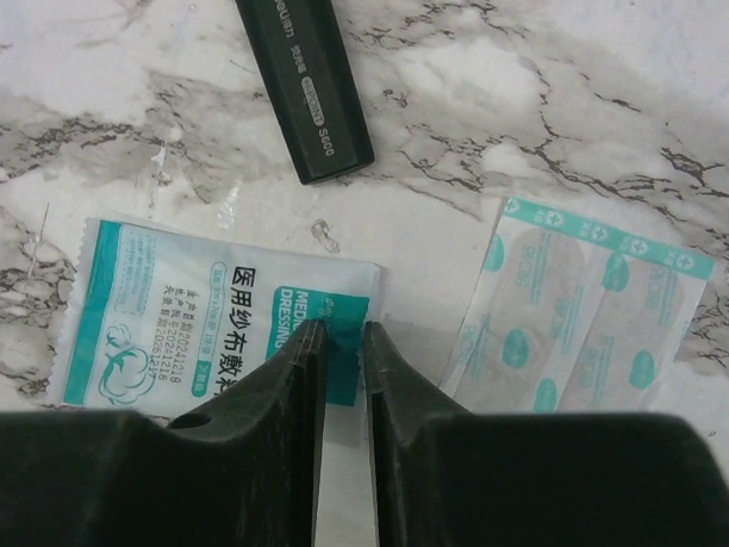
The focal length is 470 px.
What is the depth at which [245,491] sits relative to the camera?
5.5cm

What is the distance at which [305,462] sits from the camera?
0.106 m

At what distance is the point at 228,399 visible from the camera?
0.280 ft

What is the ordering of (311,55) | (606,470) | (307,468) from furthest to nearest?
(311,55) → (307,468) → (606,470)

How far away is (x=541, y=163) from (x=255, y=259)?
3.72 inches

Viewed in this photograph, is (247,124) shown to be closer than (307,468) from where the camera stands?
No

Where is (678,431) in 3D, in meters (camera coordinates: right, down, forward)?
(0.022, 0.011, 0.033)

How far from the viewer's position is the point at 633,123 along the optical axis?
0.452 ft

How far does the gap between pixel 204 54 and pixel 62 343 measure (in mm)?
112

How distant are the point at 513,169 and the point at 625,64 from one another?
4.4 centimetres

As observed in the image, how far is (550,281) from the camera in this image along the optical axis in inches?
5.66

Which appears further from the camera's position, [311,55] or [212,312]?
[212,312]

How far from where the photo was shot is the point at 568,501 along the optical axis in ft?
0.097

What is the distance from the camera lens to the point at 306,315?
152 millimetres

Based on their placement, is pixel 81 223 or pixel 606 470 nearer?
pixel 606 470

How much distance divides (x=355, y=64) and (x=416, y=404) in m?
0.108

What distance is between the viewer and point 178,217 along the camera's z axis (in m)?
0.154

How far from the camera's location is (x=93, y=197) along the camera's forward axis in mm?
157

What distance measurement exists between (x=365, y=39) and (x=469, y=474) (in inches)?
5.57

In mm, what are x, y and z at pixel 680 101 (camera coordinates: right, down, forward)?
(93, -50, 136)

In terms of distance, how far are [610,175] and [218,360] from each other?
138mm

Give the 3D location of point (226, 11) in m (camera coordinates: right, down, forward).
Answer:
(-0.044, -0.083, 0.147)

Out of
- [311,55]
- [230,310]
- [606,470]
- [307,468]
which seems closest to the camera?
[606,470]
